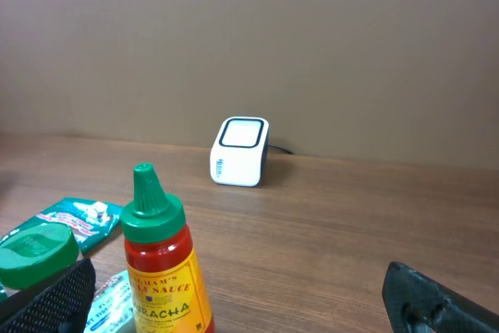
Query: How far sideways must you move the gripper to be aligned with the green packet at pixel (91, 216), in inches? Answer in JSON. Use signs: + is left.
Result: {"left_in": 8.4}
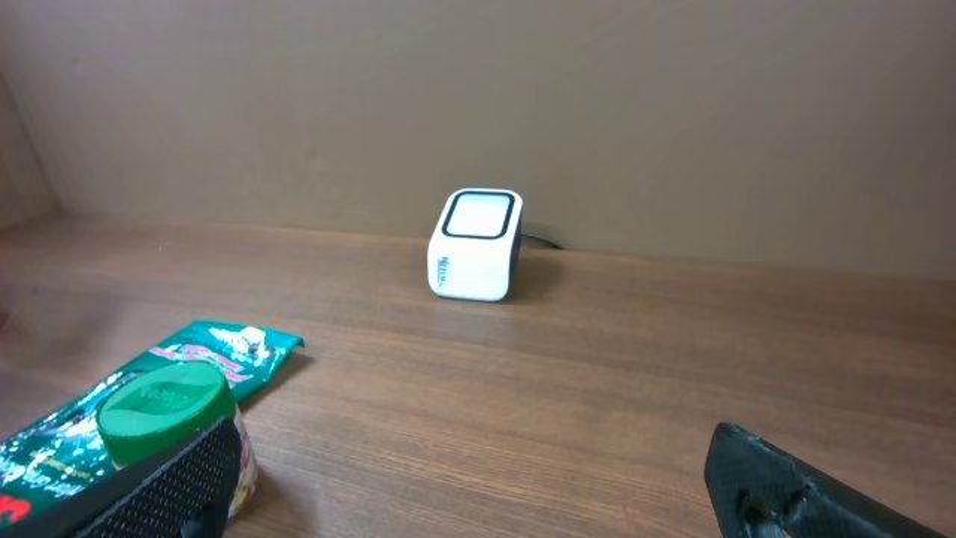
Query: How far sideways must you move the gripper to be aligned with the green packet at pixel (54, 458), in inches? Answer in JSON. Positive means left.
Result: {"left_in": 11.1}
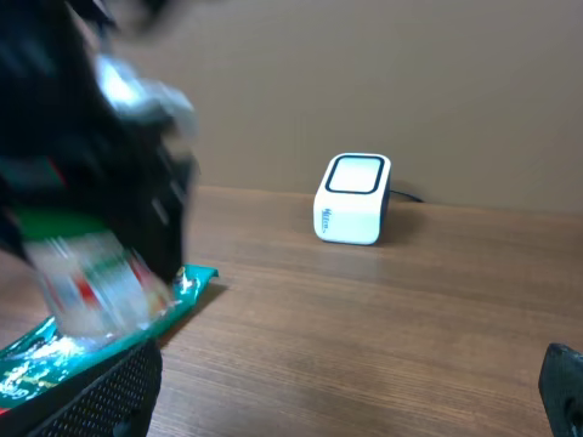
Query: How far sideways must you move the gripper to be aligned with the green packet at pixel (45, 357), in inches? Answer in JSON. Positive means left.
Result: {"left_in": 10.4}
